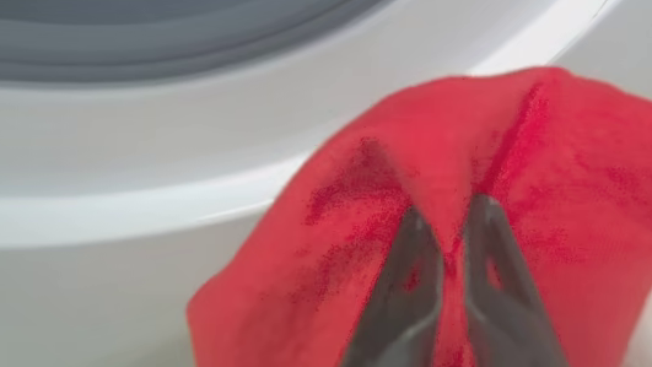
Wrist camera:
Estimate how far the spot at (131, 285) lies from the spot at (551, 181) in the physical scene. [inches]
approx. 11.7 inches
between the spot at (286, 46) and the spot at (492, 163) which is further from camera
the spot at (286, 46)
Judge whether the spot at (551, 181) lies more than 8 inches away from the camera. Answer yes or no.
no
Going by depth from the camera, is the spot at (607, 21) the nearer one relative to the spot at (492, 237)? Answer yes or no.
no
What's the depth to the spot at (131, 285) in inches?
approx. 14.0 inches
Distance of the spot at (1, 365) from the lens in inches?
approx. 15.4 inches
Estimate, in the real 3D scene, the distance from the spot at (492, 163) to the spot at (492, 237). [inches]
approx. 0.7 inches
